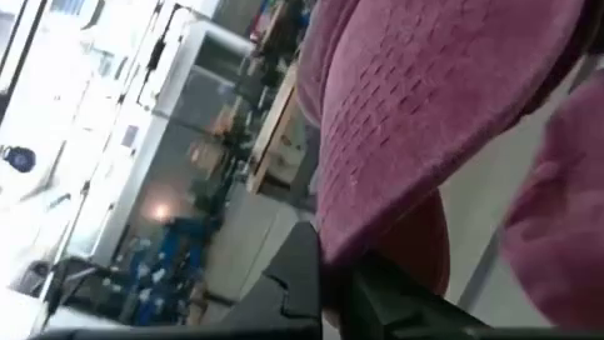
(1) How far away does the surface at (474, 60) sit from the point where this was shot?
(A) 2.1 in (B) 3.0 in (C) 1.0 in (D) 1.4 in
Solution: (B) 3.0 in
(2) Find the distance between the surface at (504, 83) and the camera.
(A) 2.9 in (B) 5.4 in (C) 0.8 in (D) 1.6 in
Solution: (A) 2.9 in
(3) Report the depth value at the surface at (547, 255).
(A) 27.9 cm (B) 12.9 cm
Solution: (A) 27.9 cm
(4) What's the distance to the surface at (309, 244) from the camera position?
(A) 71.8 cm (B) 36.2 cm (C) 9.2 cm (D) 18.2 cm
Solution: (C) 9.2 cm
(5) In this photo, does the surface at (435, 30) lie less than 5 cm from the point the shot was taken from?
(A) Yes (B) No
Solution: (B) No
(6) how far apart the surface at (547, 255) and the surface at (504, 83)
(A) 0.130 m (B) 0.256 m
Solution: (B) 0.256 m
